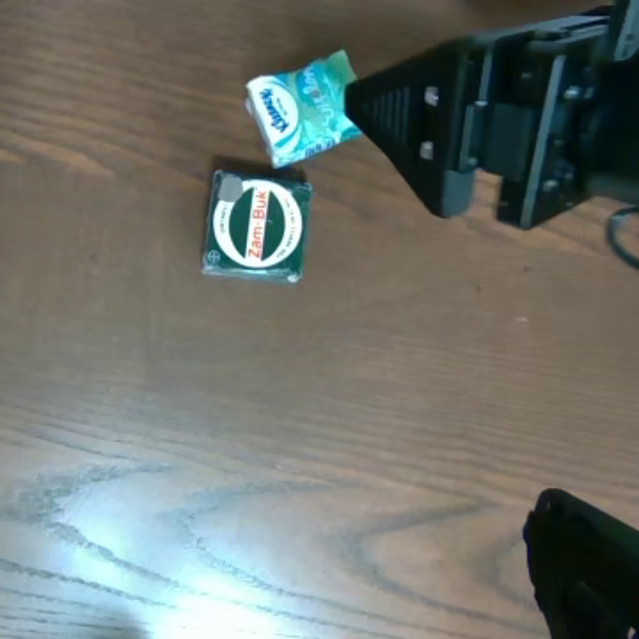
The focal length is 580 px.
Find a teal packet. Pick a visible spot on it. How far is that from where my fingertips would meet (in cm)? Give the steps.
Where the fingertips would meet: at (239, 525), depth: about 9.5 cm
Teal packet: at (297, 100), depth: about 35.7 cm
Ahead = object depth - fingertip depth = 35.7 - 9.5 = 26.2 cm
Right of the fingertips: about 3.3 cm
Down from the fingertips: about -17.1 cm
Total distance = sqrt(ahead^2 + right^2 + down^2) = sqrt(26.2^2 + 3.3^2 + (-17.1)^2) = 31.5 cm
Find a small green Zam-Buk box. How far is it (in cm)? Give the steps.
Location: (258, 205)
Opposite edges: (251, 277), (263, 178)
Span in the image = sqrt((263 - 251)^2 + (277 - 178)^2) = 100 px
Actual span: about 6.3 cm
Distance = focal length * actual span / span in the image = 580 * 6.3 / 100 = 36.5 cm
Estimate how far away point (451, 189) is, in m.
0.225
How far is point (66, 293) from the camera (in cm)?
37.2
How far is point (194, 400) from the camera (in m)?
0.375
